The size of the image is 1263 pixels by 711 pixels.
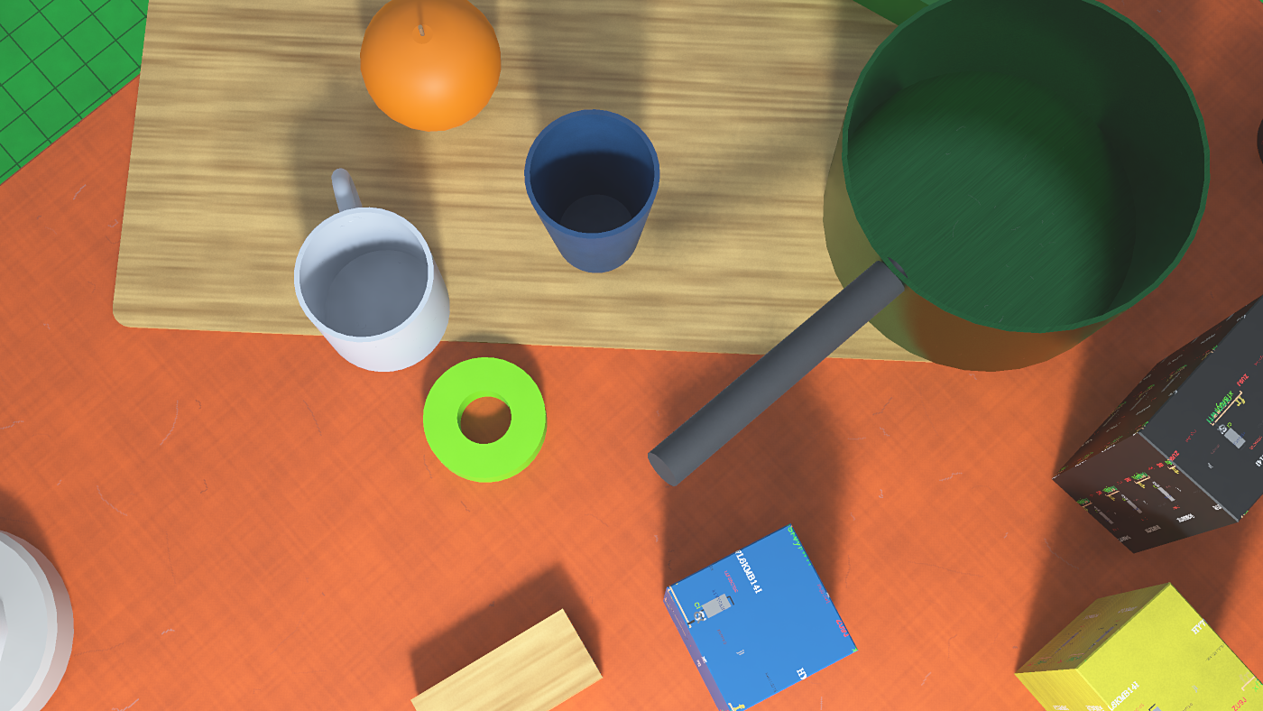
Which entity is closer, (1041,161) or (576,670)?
(576,670)

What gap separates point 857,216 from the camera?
2.809ft

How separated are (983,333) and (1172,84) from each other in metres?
0.178

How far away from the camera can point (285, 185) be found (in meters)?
0.981

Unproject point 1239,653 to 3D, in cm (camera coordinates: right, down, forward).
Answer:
(35.3, 17.3, 92.1)

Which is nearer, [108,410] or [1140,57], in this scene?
[1140,57]

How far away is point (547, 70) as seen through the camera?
0.997 metres

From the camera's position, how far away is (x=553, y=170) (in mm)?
915

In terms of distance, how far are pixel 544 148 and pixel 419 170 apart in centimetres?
13.1

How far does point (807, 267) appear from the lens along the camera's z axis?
0.969m

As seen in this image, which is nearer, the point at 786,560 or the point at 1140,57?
the point at 786,560

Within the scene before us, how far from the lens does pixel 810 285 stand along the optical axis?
0.967m

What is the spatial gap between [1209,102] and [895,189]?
208mm

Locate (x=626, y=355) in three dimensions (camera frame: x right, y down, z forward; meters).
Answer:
(-0.003, 0.000, 0.960)

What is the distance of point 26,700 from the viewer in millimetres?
886

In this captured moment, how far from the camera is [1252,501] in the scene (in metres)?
0.773

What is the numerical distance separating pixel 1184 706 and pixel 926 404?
24.1cm
